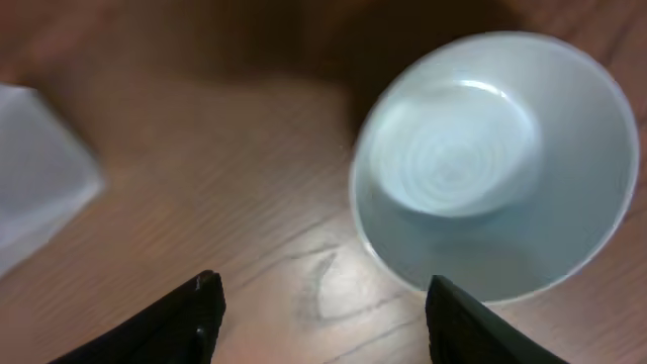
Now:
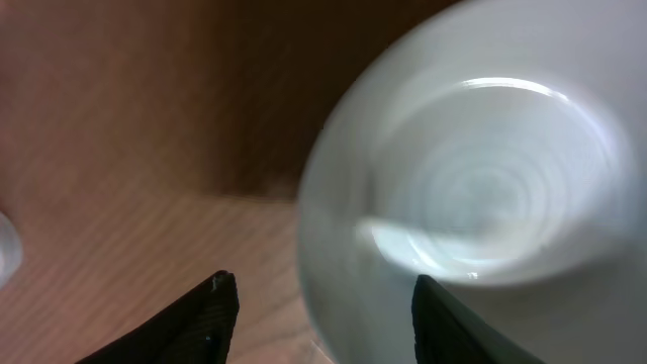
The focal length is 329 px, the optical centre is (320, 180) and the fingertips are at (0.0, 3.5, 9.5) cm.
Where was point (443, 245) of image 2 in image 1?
[425, 190]
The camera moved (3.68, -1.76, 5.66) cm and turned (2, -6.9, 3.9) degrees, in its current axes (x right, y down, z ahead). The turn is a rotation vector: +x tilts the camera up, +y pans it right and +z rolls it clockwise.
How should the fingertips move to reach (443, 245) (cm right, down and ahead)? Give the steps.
In image 1: (425, 190)
Lens distortion: small
With the camera's turn undone = (425, 190) rotated by (-2, 6.9, -3.9) degrees = (472, 193)
Shift in y = 193 - 245 = -52 px
Pixels from centre = 193 - 180 = 13 px
Depth = (focal length · move down - pixels from centre · move ahead) / shift = (329 · (-1.76) - 13 · 5.66) / (-52) = (-579.04 - 73.58) / (-52) = -652.62 / (-52) = 12.6 cm
Right of the camera = (x - centre x) · depth / focal length = (443 - 320) · 12.6 / 329 = 4.7 cm
Down from the camera = (y - centre y) · depth / focal length = (245 - 180) · 12.6 / 329 = 2.5 cm
Offset = (right, down, depth) - fingertips = (4.7, 2.5, 12.6) - (0.0, 3.5, 9.5) = (4.7, -1.0, 3.1) cm
Would the fingertips close on that exact spot? no
